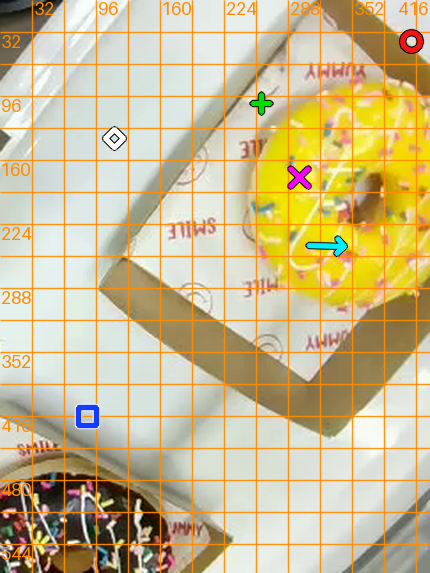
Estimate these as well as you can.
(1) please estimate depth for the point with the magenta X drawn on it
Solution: Roughly 22.9cm
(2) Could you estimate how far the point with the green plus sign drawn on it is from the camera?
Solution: Roughly 24.3cm
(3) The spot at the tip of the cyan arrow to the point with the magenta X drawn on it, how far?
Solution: Roughly 3.5cm
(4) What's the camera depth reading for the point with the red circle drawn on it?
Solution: Roughly 25.6cm
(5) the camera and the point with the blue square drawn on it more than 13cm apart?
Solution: Yes
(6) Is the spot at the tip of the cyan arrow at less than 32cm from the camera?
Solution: Yes
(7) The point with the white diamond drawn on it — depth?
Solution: Roughly 24.2cm
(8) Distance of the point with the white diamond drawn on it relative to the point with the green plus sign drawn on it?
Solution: Roughly 5.9cm
